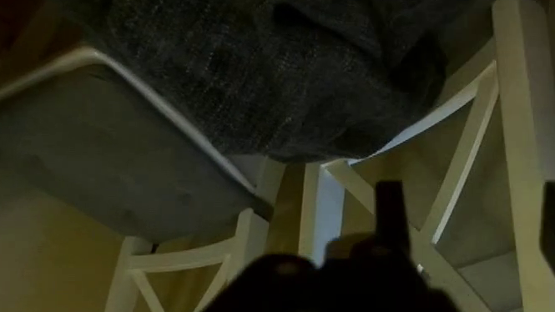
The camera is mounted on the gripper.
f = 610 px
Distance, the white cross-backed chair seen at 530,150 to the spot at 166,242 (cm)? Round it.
As the crow flies, the white cross-backed chair seen at 530,150 to the spot at 166,242 is 91 centimetres.
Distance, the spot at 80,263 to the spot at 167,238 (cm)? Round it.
As the crow flies, the spot at 80,263 to the spot at 167,238 is 36 centimetres.
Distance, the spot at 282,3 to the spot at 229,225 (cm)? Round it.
As the crow flies, the spot at 282,3 to the spot at 229,225 is 72 centimetres.
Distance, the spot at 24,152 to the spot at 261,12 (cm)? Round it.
As the crow flies, the spot at 24,152 to the spot at 261,12 is 75 centimetres.
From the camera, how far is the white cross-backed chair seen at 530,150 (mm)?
The estimated depth of the white cross-backed chair seen at 530,150 from the camera is 484 millimetres.
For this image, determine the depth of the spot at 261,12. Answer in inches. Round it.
The depth of the spot at 261,12 is 19 inches.
